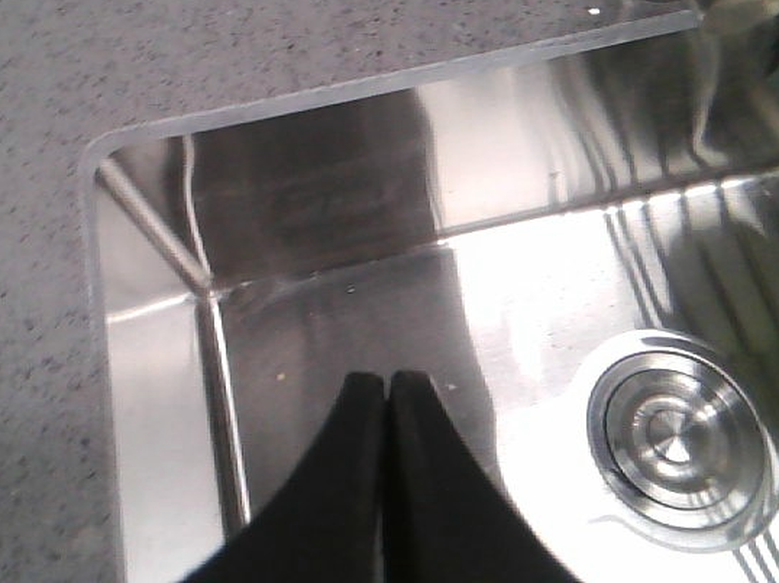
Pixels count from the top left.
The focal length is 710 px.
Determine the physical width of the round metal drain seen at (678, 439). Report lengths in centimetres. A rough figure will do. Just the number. 11
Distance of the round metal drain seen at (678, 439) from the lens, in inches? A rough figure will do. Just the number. 18
